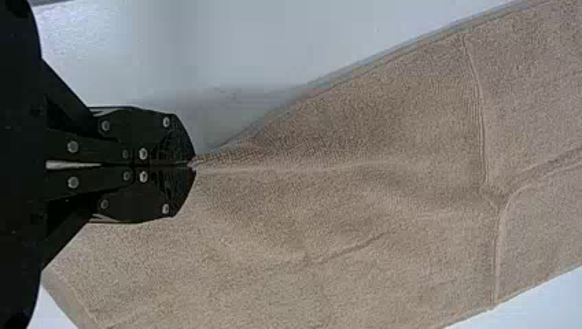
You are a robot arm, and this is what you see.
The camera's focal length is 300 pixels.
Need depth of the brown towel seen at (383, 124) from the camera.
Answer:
The camera is separated from the brown towel seen at (383, 124) by 245 mm.
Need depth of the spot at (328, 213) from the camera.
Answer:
The camera is separated from the spot at (328, 213) by 260 mm.
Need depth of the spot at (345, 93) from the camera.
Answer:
The camera is separated from the spot at (345, 93) by 231 mm.
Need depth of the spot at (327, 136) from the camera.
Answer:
The camera is separated from the spot at (327, 136) by 237 mm.
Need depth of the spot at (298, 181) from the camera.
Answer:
The camera is separated from the spot at (298, 181) by 244 mm.
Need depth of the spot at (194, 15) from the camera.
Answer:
The camera is separated from the spot at (194, 15) by 191 mm.
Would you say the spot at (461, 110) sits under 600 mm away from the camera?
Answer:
Yes.
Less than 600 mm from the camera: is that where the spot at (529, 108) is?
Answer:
Yes.
